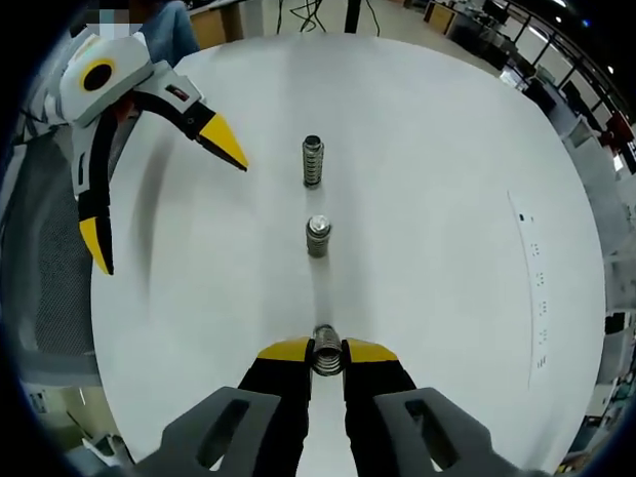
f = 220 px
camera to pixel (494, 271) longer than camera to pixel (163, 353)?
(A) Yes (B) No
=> (A)
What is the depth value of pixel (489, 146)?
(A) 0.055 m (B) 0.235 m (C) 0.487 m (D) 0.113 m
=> (B)
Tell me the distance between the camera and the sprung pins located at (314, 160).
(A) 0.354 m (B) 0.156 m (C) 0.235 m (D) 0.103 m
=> (B)
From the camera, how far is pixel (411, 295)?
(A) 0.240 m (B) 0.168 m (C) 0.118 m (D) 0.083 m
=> (B)
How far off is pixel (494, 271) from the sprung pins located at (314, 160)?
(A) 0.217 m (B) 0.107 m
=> (A)
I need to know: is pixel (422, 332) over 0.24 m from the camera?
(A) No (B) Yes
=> (A)
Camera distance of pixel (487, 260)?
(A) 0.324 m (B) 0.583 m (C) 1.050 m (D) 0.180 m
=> (D)
